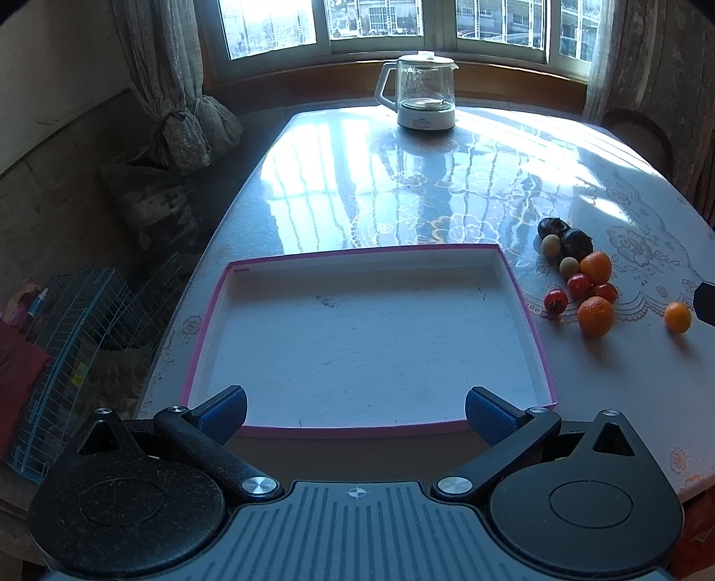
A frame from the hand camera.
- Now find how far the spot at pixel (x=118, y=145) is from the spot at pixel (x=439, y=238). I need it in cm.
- 168.8 centimeters
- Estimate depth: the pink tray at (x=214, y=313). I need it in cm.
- 31.5 centimeters
